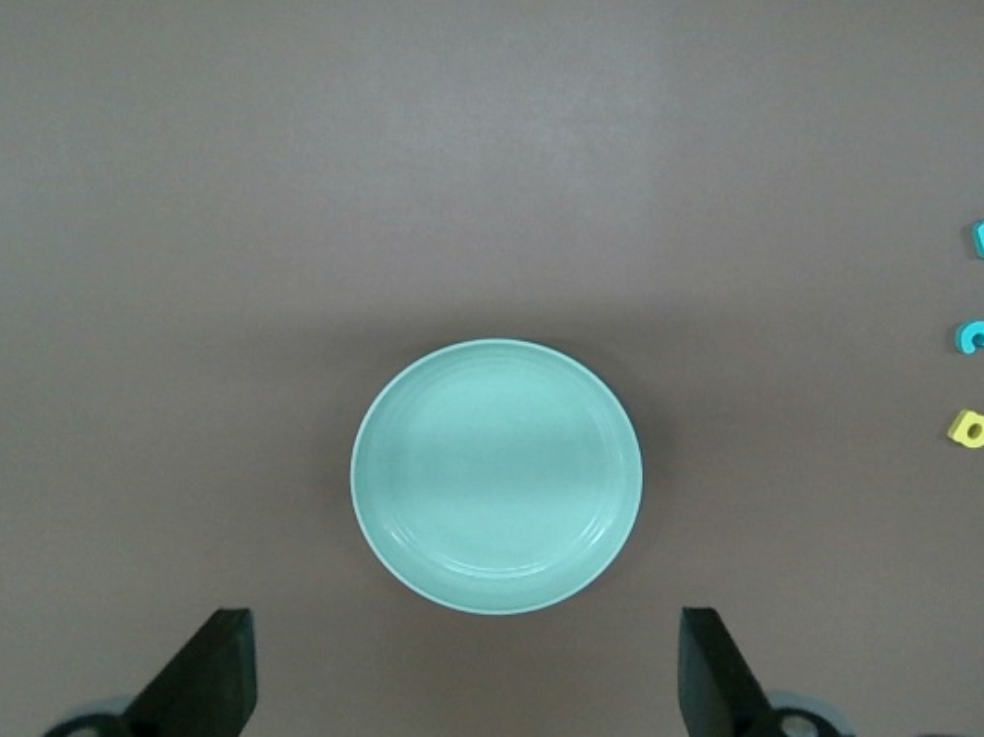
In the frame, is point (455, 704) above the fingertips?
No

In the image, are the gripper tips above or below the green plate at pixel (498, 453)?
Below

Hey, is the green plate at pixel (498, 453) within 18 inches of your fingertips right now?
Yes

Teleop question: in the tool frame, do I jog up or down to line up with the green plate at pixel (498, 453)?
Down

